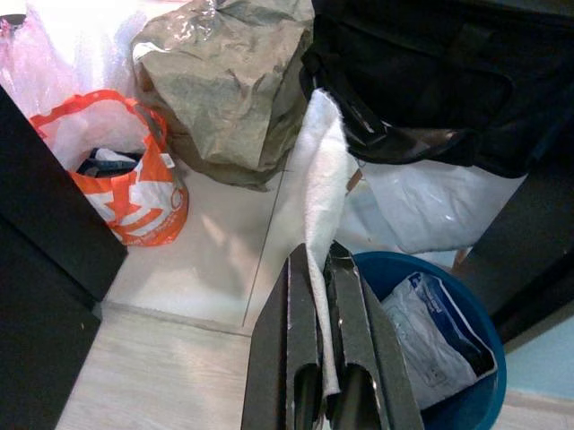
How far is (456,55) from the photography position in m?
0.49

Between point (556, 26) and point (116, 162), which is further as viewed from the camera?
point (116, 162)

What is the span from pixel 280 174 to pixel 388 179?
487 mm

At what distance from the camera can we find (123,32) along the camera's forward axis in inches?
35.62

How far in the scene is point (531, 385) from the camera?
69.3 centimetres

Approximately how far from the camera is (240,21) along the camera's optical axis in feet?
3.42

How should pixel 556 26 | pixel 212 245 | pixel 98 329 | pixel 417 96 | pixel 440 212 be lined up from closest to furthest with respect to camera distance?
pixel 556 26
pixel 417 96
pixel 440 212
pixel 98 329
pixel 212 245

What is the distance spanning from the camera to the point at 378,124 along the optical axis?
629 mm

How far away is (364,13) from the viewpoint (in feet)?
1.78

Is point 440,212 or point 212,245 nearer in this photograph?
point 440,212

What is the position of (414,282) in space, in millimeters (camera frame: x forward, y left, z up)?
(635, -221, -119)

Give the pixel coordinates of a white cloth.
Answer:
(327, 171)

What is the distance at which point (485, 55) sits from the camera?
46.4cm

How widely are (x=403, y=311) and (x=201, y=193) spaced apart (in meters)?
0.68

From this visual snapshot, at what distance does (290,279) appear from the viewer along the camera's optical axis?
0.08m

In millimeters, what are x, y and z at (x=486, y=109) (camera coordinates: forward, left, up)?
(505, -278, 147)

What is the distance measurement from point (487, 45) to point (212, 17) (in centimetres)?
81.5

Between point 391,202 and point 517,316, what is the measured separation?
30.4 centimetres
